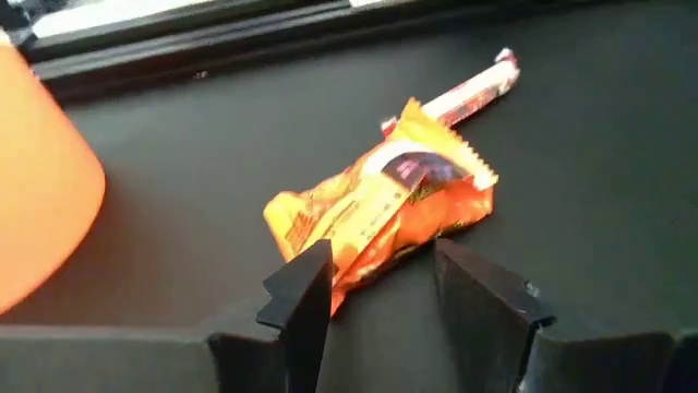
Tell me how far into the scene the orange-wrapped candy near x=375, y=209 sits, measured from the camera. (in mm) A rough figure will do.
116
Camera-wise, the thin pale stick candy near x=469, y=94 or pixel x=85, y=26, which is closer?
thin pale stick candy near x=469, y=94
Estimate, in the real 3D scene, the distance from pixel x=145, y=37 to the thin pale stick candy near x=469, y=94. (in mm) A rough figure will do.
241
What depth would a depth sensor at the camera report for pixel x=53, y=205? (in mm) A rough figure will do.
139
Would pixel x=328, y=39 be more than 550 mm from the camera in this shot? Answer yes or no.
no
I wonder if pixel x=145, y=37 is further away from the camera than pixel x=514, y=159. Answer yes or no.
yes
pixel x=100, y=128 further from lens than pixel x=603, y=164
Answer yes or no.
yes
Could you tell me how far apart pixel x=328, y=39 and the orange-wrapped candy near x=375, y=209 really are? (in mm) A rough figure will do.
159
